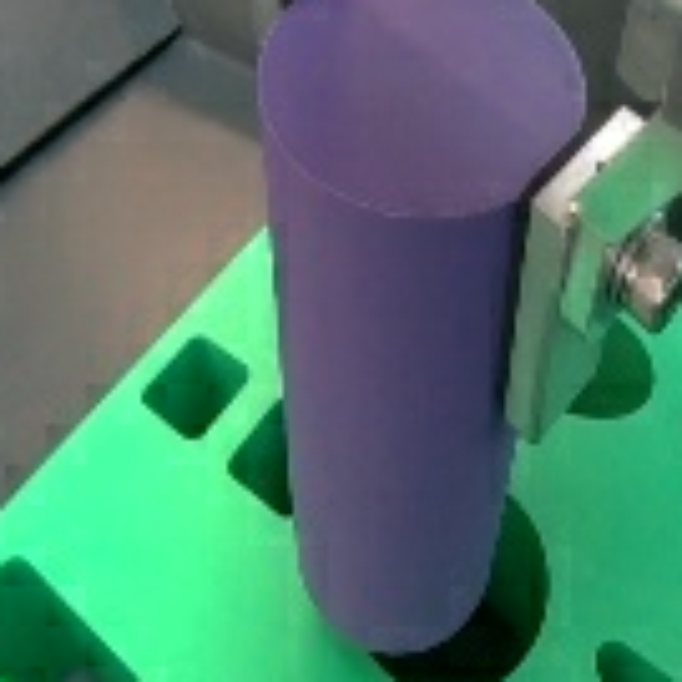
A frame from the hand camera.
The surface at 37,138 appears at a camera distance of 427 mm.
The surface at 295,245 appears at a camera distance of 120 mm.
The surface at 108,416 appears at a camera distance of 252 mm.
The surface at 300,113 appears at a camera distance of 116 mm.
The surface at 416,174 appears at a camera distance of 109 mm.
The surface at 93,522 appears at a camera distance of 229 mm.
